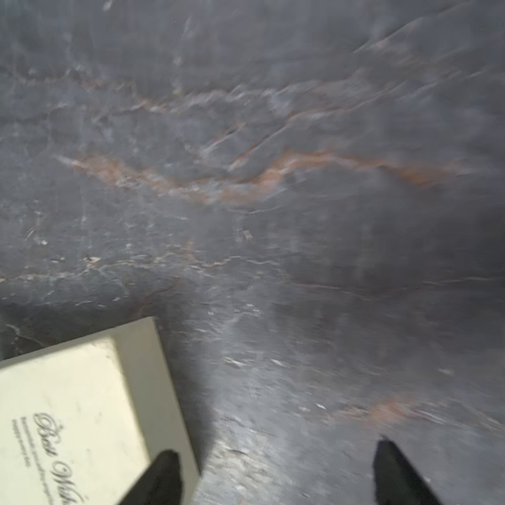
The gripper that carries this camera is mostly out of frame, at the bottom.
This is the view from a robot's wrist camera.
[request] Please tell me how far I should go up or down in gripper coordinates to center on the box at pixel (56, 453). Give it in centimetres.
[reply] down 2.2 cm
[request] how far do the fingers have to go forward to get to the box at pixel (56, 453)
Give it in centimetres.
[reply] 2.4 cm
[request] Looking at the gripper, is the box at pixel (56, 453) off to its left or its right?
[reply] left
